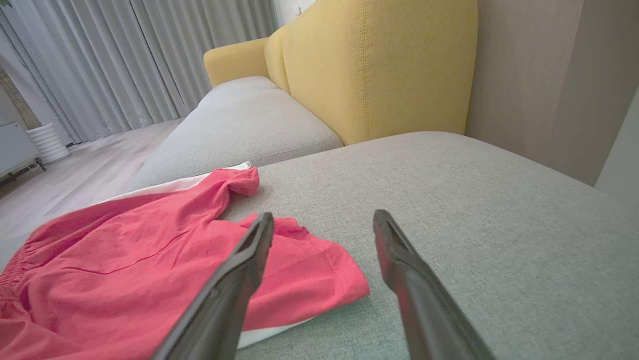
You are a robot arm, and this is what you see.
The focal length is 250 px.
Please tell me whether the point at column 306, row 224 or the point at column 126, row 30 is farther from the camera. Answer in a sentence.
Out of the point at column 306, row 224 and the point at column 126, row 30, the one further from the camera is the point at column 126, row 30.
The point at column 53, row 235 — depth? Answer in a sentence.
Measured from the camera, the point at column 53, row 235 is 27.1 centimetres away.
Need the farther of the point at column 474, row 155 and the point at column 450, row 255 from the camera. Answer in a sentence.
As for the point at column 474, row 155 and the point at column 450, row 255, the farther away is the point at column 474, row 155.
